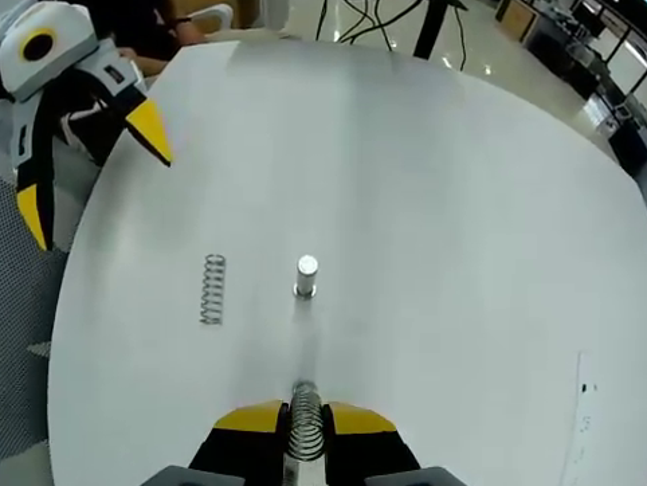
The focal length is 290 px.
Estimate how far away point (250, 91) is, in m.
0.283
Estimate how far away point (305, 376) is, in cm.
19.8
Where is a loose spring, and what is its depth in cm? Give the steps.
Pixel: (215, 287)
Edge pixels: (210, 324), (214, 254)
Span in the image = √((214 - 210)² + (324 - 254)²) = 70 px
Actual span ≈ 5.6 cm
Distance = focal length × actual span / span in the image = 290 × 5.6 / 70 = 23.2 cm
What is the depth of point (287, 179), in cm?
24.5
